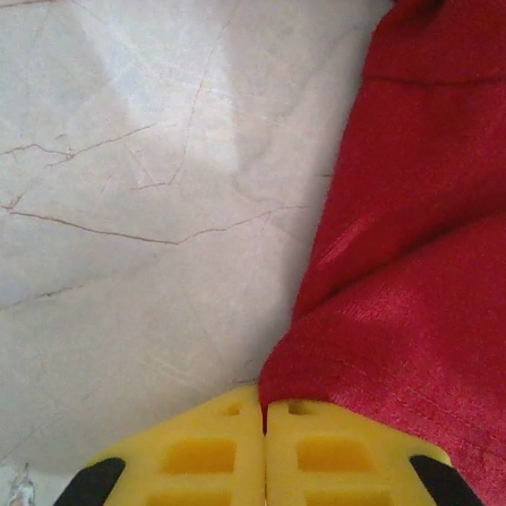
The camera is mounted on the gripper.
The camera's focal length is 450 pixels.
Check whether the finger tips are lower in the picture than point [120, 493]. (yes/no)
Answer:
no
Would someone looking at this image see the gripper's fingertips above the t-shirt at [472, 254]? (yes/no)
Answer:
no
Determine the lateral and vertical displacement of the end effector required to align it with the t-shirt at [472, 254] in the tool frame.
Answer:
0.048 m right, 0.025 m up
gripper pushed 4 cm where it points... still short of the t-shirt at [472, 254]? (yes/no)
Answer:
no
